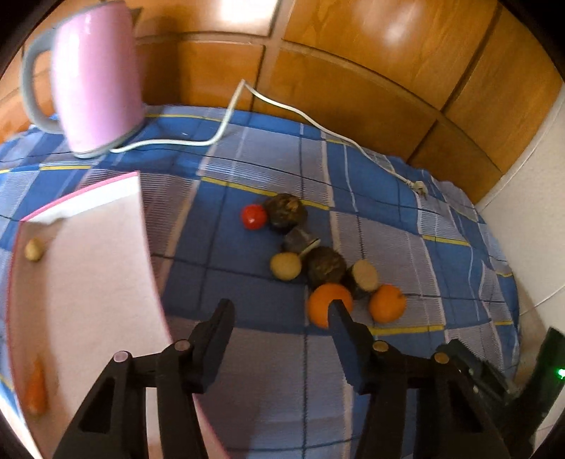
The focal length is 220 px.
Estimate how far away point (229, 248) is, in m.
0.205
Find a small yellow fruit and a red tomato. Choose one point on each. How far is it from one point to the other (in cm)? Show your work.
Small yellow fruit: at (285, 267), depth ≈ 19.1 cm
Red tomato: at (253, 216), depth ≈ 21.1 cm
Gap in the image plane ≈ 5.6 cm
Depth gap = 21.1 − 19.1 = 2.0 cm
Total distance = √(gap in the image plane² + depth gap²) = √(5.6² + 2.0²) = 5.9 cm
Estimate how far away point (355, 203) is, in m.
0.294
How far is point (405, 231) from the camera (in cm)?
29.8
